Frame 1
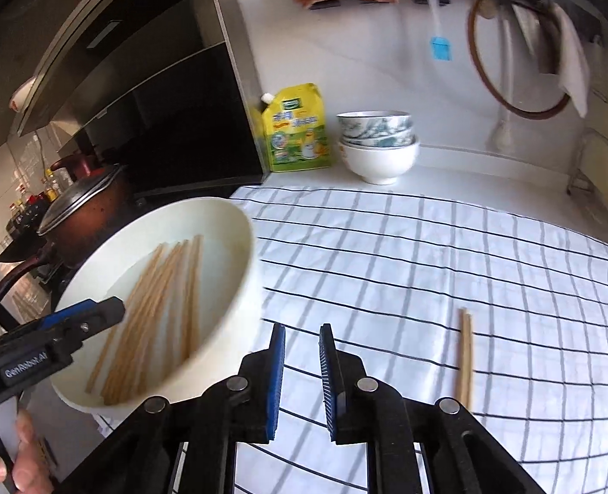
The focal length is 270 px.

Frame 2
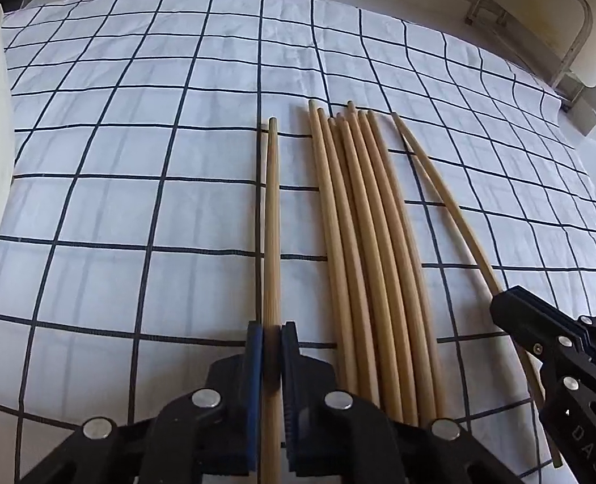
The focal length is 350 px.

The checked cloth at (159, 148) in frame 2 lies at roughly 16.7 cm from the camera.
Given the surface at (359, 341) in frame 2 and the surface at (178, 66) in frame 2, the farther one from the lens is the surface at (178, 66) in frame 2.
